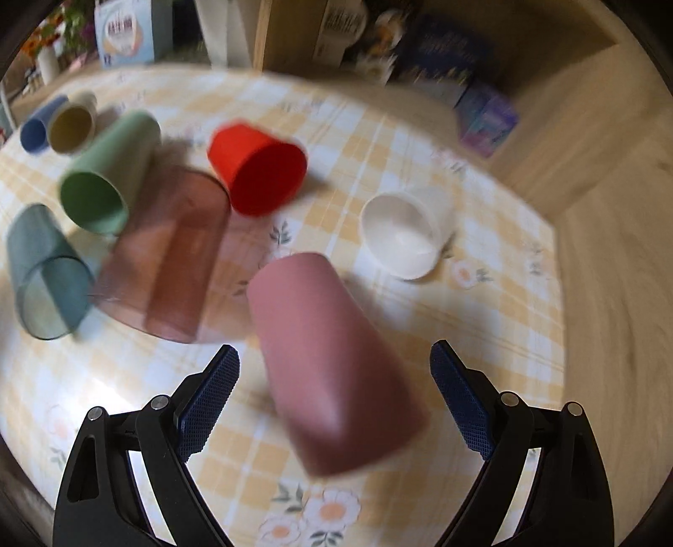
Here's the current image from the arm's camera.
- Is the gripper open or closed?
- Open
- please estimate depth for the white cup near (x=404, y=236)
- 20.2 cm
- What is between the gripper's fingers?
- A pink cup on its side
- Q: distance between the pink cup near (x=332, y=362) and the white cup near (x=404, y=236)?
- 13.6 cm
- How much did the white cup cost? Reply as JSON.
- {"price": null, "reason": "can't tell from the photo"}
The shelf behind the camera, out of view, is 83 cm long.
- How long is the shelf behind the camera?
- 83 cm
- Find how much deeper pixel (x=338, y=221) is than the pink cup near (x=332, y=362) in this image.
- 10.9 cm
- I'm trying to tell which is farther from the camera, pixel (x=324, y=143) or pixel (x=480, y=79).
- Pixel (x=480, y=79)
